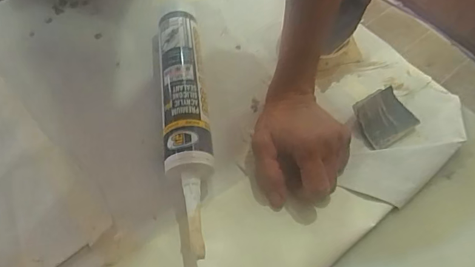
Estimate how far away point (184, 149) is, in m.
0.36
